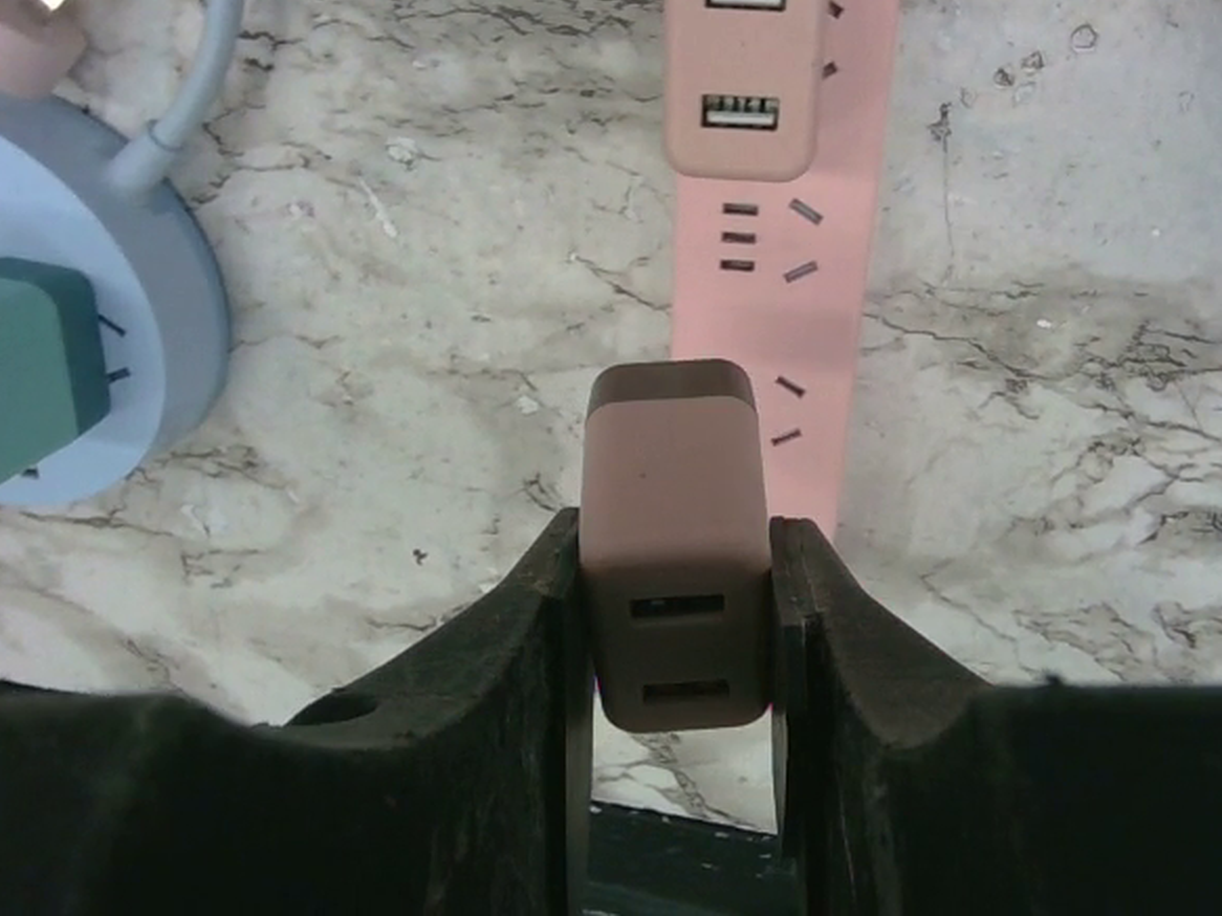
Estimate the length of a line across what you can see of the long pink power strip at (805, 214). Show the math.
Real span ≈ 4.3 cm
Opposite edges: (678, 198), (874, 223)
Span in pixels = sqrt((874 - 678)^2 + (223 - 198)^2) = 198 px
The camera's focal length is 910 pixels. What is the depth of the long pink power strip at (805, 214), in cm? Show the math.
Distance from the camera = focal length * real span / span in pixels = 910 * 4.3 / 198 = 19.8 cm
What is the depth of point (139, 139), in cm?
21.0
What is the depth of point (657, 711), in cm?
13.3
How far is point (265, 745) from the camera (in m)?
0.039
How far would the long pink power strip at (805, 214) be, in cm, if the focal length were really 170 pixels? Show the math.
Distance from the camera = focal length * real span / span in pixels = 170 * 4.3 / 198 = 3.7 cm
